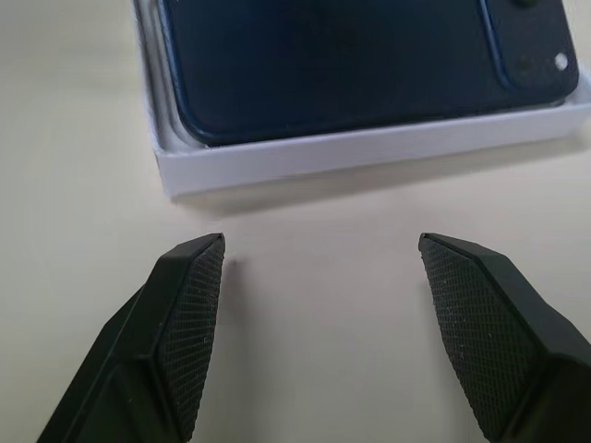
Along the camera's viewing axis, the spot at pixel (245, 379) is 9.6 centimeters out.
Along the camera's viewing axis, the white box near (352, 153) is 12.4 centimeters out.
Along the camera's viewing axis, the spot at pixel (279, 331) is 10.4 centimeters out.
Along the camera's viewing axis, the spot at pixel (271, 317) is 10.6 centimeters out.
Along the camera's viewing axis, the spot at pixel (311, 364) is 10.1 centimeters out.
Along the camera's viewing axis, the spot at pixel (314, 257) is 11.6 centimeters out.
